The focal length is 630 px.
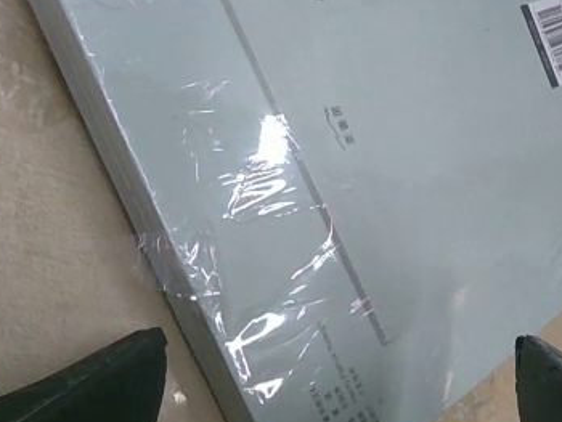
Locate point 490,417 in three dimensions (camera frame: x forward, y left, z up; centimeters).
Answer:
(20.2, -7.1, -7.1)

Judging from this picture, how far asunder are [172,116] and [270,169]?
27 millimetres

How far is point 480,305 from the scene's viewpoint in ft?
0.596

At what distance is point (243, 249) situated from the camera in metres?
0.152

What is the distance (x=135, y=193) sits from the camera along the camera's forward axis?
0.491 feet

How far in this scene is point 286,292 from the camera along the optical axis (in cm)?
15.5

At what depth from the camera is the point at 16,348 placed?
0.471 feet

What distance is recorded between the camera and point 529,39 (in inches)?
8.68

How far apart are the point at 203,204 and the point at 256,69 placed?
39mm

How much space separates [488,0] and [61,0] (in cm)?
14.1

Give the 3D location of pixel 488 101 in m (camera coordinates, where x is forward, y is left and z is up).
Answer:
(0.203, -0.069, 0.036)

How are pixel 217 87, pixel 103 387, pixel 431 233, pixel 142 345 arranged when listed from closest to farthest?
1. pixel 103 387
2. pixel 142 345
3. pixel 217 87
4. pixel 431 233

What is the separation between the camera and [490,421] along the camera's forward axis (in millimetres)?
202

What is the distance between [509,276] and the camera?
0.190 m

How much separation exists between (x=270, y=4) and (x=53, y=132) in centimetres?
6.3

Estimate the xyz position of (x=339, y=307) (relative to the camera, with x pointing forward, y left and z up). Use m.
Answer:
(0.160, -0.015, -0.025)

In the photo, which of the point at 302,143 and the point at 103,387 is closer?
the point at 103,387

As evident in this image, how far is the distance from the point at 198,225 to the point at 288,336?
0.112ft

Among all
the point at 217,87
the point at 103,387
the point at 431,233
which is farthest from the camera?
the point at 431,233

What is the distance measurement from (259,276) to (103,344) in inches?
1.55

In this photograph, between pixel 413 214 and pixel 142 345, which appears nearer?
pixel 142 345

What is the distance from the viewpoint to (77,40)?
5.61 inches
